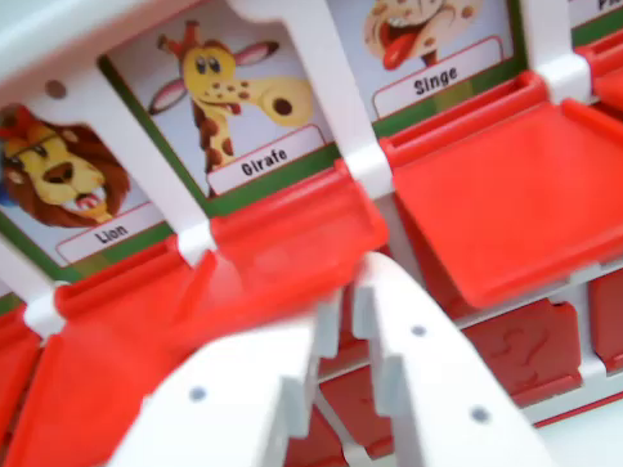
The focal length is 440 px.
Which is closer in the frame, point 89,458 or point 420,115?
point 89,458

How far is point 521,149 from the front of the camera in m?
0.061

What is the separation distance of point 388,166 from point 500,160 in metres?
0.016

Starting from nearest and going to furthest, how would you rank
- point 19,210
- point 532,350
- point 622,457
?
point 19,210 < point 532,350 < point 622,457

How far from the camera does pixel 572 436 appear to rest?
129 mm

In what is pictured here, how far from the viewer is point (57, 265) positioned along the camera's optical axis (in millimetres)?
82

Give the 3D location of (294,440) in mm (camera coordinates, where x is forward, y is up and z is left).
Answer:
(114, -52, 4)

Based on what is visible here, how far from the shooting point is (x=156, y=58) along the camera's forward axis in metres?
0.064

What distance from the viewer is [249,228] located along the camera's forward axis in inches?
2.92

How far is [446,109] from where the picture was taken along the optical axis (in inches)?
2.95

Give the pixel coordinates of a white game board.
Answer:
(79, 8)

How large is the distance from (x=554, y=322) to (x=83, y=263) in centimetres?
9.8

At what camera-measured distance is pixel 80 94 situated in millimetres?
61

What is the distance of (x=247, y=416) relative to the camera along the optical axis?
0.045 m

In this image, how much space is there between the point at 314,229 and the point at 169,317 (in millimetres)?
27

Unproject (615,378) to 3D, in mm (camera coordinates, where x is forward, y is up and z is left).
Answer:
(115, -36, -76)

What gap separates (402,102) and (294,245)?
0.030 m

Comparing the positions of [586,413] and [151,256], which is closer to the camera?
[151,256]
